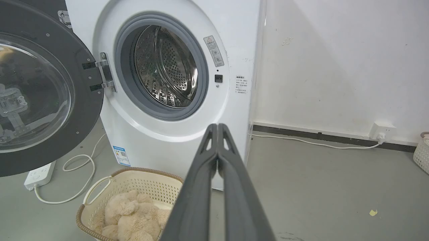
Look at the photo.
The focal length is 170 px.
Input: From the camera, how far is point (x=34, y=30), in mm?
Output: Somewhere near 395 millimeters.
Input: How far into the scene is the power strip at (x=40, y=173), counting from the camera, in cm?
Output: Somewhere near 75.0 centimeters.
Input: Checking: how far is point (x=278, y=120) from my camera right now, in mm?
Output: Close to 1018 millimeters.
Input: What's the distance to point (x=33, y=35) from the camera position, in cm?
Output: Approximately 39.6 centimeters.
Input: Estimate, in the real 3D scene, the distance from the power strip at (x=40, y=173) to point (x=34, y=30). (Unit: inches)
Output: 28.2 inches
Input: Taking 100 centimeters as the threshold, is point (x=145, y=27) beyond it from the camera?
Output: Nope.
